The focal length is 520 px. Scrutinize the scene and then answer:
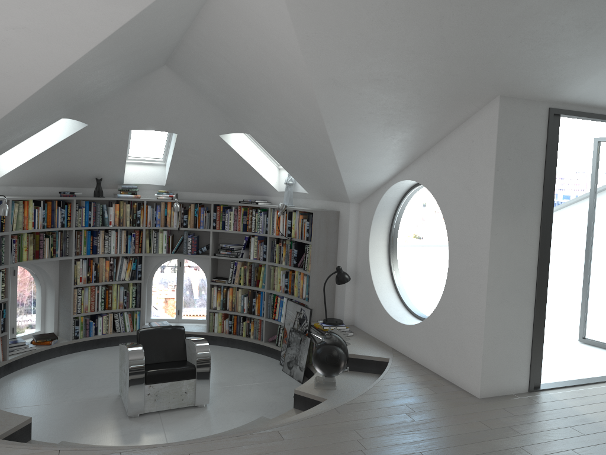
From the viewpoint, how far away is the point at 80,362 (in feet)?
21.6

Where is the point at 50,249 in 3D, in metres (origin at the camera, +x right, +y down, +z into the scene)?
(-3.18, 0.48, 6.61)

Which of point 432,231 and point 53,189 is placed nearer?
point 53,189

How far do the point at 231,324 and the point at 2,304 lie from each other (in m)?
2.90

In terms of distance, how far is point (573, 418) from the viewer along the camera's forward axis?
3984mm

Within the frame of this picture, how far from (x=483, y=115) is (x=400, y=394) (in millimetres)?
2387

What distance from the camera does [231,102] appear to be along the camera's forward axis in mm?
5376

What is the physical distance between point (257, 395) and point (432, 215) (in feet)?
90.6

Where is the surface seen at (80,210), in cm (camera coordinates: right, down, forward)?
(-292, -1, 690)

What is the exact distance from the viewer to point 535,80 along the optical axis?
400 cm

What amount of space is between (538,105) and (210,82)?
2.98 meters

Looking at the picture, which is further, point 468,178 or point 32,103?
point 468,178

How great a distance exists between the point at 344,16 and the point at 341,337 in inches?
113

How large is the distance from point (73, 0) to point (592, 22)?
3142 mm

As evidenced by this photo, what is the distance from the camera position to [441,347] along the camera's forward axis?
4.76m

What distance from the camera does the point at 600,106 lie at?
179 inches

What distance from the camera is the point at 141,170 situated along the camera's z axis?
7.48 metres

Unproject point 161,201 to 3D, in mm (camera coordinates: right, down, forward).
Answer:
(-2071, -147, 7698)

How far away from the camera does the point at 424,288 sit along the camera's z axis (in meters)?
22.6

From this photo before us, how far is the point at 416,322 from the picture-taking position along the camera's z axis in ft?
17.7

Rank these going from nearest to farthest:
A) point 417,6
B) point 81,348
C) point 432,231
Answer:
point 417,6
point 81,348
point 432,231

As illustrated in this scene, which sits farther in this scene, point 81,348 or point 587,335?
point 587,335

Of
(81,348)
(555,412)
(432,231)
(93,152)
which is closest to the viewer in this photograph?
(555,412)
